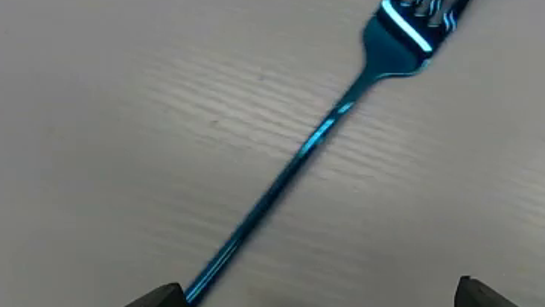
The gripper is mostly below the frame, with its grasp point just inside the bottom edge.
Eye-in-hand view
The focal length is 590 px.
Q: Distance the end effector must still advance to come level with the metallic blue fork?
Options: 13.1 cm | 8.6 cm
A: 8.6 cm
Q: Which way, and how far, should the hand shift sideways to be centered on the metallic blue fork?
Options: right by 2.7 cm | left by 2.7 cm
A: right by 2.7 cm
